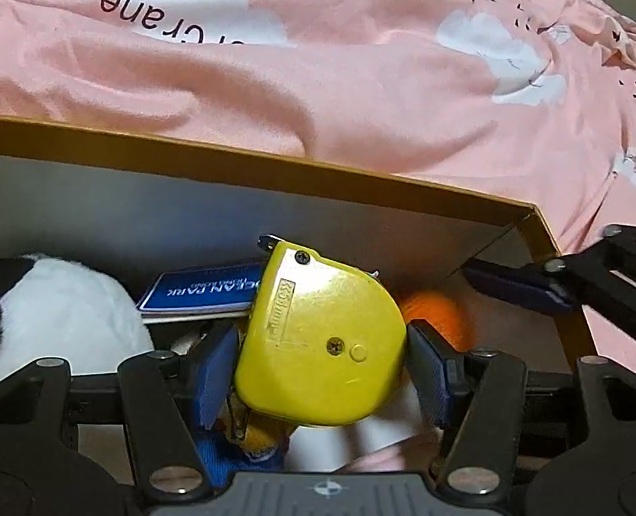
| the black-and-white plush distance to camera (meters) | 0.120 |
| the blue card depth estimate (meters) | 0.179 |
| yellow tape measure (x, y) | (324, 341) |
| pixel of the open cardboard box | (162, 156) |
